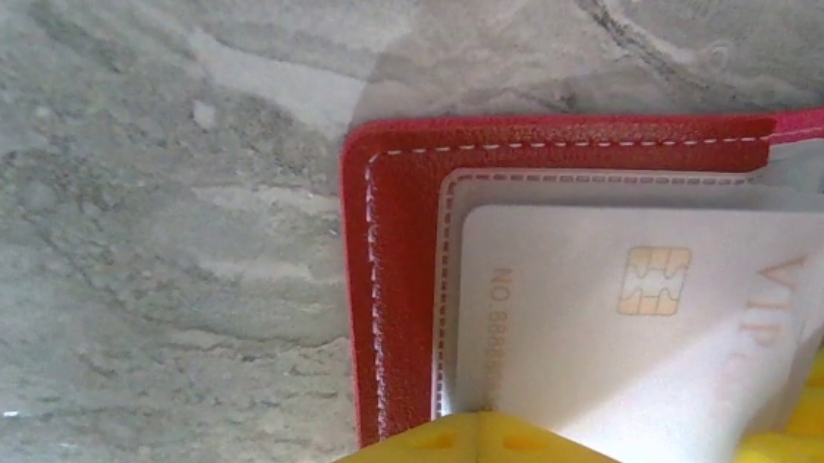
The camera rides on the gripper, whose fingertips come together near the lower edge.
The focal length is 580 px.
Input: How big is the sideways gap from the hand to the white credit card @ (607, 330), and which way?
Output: 2.0 cm to the right
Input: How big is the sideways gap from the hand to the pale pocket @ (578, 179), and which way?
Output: 1.4 cm to the right
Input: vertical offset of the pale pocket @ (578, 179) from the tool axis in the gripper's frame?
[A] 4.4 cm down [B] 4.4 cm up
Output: B
